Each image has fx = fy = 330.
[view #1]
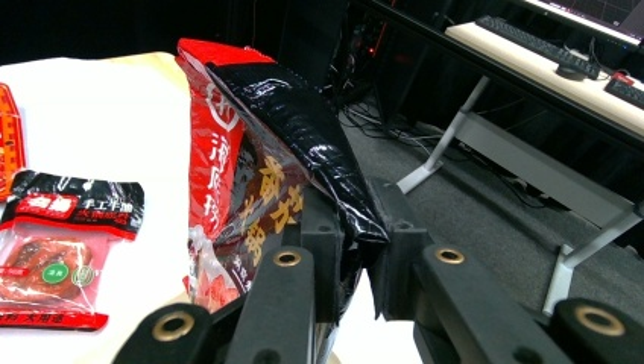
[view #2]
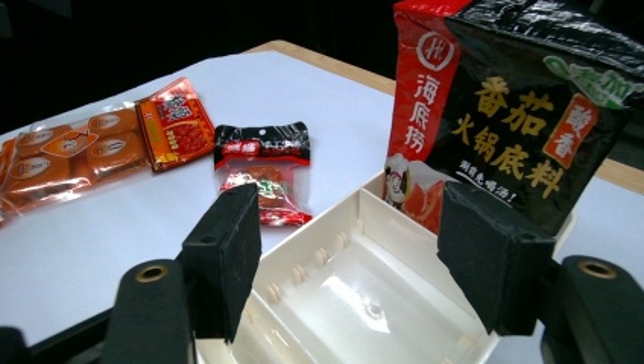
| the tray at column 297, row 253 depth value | 0.26 meters. |
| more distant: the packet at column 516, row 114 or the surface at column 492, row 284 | The packet at column 516, row 114. |
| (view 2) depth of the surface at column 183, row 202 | 0.35 meters. |
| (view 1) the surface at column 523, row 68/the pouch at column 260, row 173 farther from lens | The surface at column 523, row 68. |
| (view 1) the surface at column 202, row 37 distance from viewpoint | 1.49 meters. |
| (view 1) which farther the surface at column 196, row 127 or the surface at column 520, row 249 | The surface at column 520, row 249. |
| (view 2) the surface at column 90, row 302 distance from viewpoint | 0.27 meters. |
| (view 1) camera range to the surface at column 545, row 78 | 0.93 meters. |
